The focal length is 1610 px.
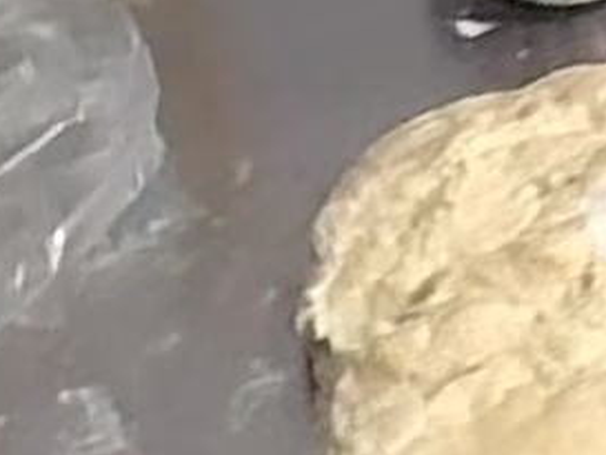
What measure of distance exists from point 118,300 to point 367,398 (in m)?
0.165

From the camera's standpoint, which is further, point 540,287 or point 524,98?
point 524,98

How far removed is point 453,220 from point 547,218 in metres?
0.038

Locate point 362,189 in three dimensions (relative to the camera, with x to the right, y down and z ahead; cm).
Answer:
(2.5, -1.6, 67.4)

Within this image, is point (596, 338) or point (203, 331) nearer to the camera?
point (596, 338)

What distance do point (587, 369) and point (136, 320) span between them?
0.722 feet

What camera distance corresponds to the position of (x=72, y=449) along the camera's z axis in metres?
0.651

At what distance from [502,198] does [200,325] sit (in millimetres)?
146

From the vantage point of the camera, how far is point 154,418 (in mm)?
662

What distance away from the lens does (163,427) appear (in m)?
0.659

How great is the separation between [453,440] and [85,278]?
221 mm

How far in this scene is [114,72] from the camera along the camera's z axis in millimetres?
744

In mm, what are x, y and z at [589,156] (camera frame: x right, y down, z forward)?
(118, -29, 654)

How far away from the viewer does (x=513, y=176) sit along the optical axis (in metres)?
0.653

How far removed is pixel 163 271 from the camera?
0.725m

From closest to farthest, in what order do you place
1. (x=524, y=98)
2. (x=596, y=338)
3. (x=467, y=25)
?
1. (x=596, y=338)
2. (x=524, y=98)
3. (x=467, y=25)

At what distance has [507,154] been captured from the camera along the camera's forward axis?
66.2cm

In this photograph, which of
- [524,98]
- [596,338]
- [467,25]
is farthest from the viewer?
[467,25]

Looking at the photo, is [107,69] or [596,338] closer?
[596,338]

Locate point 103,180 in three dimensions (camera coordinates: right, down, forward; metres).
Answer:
(-0.089, -0.021, 0.722)

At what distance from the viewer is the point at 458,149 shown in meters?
0.662

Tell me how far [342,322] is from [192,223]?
0.433ft

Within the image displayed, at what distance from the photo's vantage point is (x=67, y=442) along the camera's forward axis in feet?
2.145
